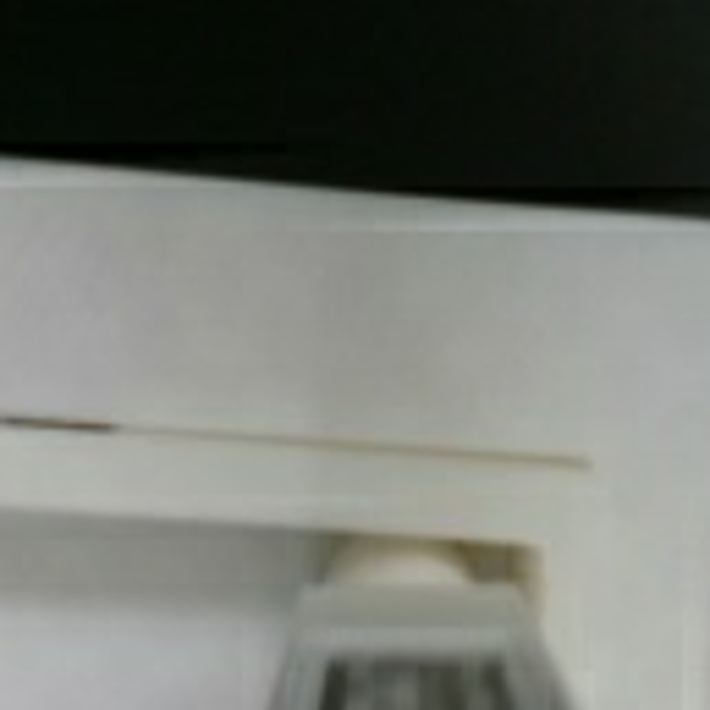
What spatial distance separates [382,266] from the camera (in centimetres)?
12.3

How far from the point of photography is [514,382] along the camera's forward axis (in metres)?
0.124

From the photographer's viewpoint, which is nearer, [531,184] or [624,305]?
[624,305]

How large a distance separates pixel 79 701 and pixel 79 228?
2.08 inches

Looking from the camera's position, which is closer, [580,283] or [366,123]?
[580,283]

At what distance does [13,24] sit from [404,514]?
0.081 m

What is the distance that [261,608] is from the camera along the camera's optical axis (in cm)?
15.1

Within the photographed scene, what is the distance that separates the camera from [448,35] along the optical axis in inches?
5.87

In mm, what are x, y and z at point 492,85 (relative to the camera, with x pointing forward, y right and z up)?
(149, 24, 26)

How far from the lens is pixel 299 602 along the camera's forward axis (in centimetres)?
15.0

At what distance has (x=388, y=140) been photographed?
149mm

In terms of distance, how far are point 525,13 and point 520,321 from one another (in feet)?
0.131

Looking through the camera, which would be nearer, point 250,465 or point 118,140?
point 250,465

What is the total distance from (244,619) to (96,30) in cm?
6.1

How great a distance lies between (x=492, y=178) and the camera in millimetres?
150

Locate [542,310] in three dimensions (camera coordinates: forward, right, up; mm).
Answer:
(124, 27, 4)

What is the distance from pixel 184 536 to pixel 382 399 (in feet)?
0.146

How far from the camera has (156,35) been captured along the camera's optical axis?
0.148m

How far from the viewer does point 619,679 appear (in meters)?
0.125

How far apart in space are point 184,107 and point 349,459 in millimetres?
49

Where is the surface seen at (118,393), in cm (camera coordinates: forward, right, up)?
(12.3, -3.3, -0.3)
